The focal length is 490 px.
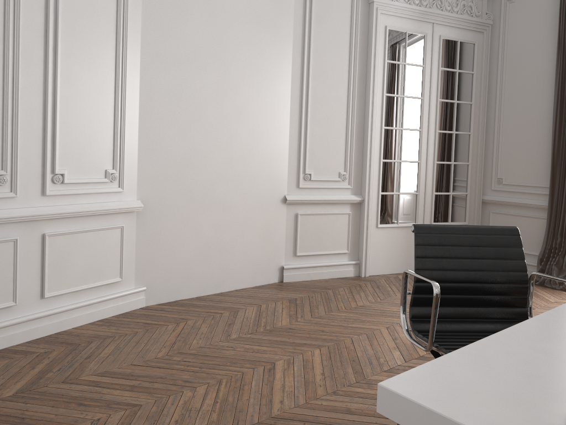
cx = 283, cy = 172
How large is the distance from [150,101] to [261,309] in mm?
1790

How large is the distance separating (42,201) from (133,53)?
1.23 metres

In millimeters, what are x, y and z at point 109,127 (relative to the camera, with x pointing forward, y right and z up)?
(3415, -1211, 316)

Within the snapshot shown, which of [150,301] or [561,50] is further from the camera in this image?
[561,50]

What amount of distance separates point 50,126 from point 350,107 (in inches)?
110

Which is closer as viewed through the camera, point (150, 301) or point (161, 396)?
point (161, 396)

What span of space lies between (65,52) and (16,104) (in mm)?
474

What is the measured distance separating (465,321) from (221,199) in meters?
2.48

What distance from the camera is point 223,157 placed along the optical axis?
411cm

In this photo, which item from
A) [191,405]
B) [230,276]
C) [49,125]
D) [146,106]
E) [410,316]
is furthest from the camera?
[230,276]

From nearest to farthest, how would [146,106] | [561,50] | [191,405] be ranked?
[191,405] < [146,106] < [561,50]

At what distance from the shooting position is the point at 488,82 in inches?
218

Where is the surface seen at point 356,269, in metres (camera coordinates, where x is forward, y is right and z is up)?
(4.91, 0.74, -0.97)

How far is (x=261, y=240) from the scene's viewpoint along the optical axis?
4.43 meters

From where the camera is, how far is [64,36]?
3103 mm

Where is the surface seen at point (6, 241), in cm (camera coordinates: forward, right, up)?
(285, -162, -40)

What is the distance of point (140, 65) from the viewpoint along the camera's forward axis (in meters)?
3.61

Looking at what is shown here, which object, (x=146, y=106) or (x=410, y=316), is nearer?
(x=410, y=316)

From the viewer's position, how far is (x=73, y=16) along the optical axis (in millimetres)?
3148

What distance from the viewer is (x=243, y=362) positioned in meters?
2.80

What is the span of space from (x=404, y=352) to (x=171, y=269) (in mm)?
1866

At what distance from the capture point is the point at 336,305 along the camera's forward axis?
3.93 m

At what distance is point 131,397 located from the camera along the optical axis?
7.73 ft
